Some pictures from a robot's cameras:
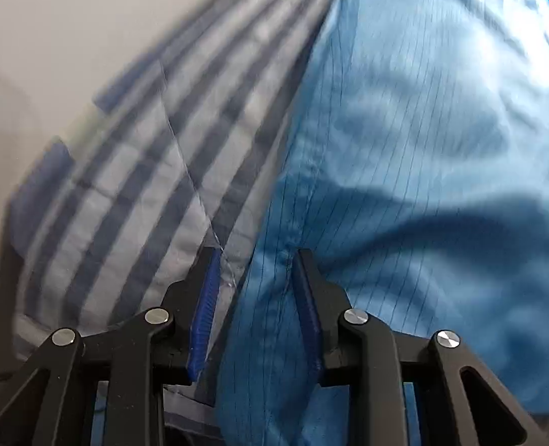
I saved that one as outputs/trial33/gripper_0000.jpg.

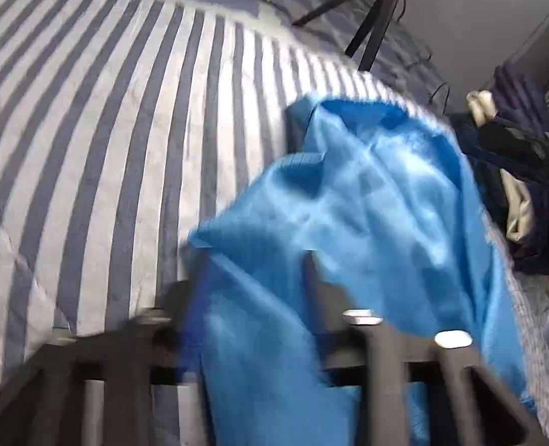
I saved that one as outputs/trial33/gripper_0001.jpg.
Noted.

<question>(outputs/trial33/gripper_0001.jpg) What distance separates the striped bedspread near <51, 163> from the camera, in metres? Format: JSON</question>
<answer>{"result_m": 0.124}</answer>
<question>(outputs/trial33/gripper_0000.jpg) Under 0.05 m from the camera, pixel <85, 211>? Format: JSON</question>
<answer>{"result": false}</answer>
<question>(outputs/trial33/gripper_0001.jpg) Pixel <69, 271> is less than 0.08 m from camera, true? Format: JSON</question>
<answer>{"result": false}</answer>
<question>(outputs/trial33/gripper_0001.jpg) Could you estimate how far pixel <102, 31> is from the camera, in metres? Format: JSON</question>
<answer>{"result_m": 0.185}</answer>
